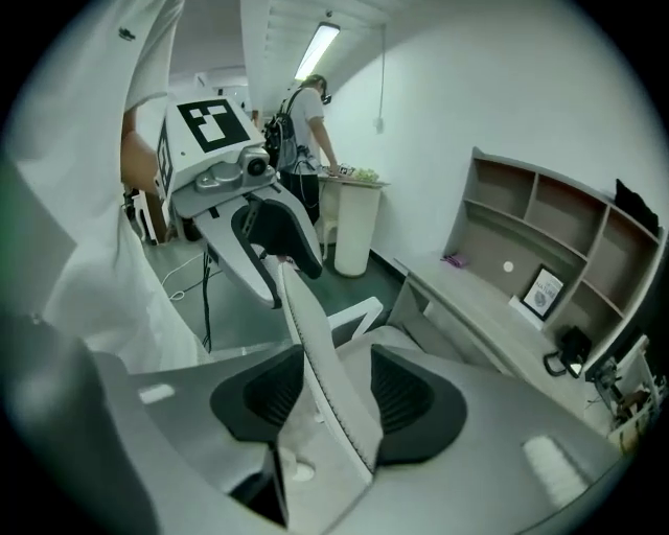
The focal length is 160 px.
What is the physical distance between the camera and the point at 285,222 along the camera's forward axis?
154 millimetres

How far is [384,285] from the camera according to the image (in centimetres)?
125.6

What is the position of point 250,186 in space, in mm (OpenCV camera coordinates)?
(-78, -76, 127)

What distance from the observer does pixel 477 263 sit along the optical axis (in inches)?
26.90

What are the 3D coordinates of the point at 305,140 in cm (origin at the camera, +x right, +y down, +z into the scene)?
(-18.8, -82.0, 84.5)

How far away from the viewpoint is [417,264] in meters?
0.686

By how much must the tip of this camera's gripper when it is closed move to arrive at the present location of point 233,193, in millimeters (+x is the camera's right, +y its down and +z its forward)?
(-80, -117, 8)

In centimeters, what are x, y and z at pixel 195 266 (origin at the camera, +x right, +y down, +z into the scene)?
(-132.8, -0.9, 122.2)

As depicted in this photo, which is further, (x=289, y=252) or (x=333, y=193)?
(x=333, y=193)

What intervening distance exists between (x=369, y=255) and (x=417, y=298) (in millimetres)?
828

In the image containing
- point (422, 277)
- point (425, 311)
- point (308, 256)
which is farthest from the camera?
point (425, 311)

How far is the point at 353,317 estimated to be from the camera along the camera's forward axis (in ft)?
1.877

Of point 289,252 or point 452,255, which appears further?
point 452,255

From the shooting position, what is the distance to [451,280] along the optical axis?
600 mm

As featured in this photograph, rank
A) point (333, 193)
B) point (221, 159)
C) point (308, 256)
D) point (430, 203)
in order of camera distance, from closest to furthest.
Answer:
1. point (221, 159)
2. point (308, 256)
3. point (430, 203)
4. point (333, 193)

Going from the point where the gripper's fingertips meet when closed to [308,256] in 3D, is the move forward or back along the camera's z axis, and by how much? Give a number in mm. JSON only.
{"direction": "forward", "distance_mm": 49}

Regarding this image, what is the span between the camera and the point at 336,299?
110.1cm

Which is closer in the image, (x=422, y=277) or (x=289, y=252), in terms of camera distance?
(x=289, y=252)

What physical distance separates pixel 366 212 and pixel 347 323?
776mm

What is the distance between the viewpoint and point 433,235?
0.929 meters

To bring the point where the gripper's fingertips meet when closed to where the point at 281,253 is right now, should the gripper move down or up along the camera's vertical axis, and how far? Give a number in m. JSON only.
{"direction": "up", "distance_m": 0.069}

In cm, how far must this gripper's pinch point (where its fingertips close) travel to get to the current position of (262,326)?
91.2

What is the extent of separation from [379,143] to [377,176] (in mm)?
364

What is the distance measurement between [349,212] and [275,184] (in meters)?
0.963

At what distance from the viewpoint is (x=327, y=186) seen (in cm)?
121.2

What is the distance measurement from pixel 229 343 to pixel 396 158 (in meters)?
1.720

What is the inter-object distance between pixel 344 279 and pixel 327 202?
672mm
